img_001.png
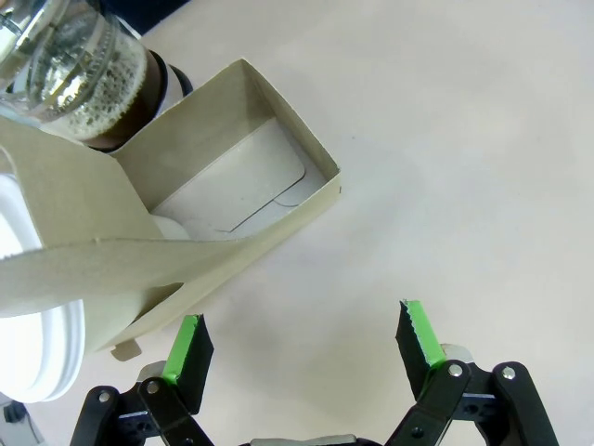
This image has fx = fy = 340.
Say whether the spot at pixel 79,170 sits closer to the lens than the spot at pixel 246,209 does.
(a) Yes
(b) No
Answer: a
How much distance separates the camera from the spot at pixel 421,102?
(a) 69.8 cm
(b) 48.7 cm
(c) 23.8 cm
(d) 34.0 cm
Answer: c
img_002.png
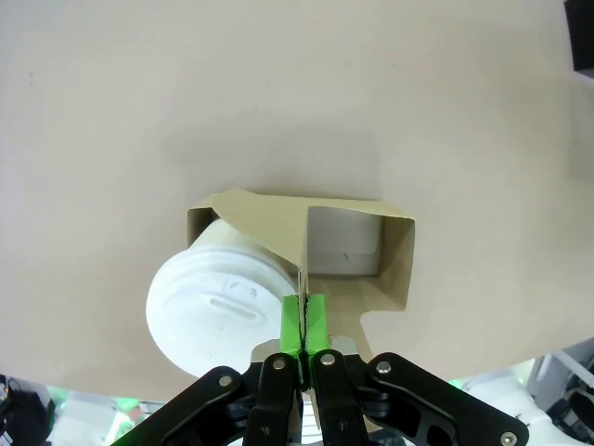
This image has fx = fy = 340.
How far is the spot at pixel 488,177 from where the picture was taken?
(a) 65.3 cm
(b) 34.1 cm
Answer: b
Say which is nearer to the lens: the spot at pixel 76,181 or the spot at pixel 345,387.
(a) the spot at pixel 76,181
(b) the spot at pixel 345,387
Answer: b
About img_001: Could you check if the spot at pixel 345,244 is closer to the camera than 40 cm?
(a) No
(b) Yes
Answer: b
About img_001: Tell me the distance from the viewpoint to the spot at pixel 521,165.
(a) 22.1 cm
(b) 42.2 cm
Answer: a
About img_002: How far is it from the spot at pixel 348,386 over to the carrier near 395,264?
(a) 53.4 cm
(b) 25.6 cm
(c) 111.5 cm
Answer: b
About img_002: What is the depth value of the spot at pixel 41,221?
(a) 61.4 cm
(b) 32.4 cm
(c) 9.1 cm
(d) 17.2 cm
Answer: b
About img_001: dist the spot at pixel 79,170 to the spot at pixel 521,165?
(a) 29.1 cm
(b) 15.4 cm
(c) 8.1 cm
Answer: a
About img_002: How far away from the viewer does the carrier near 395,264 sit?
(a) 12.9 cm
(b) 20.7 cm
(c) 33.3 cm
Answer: c
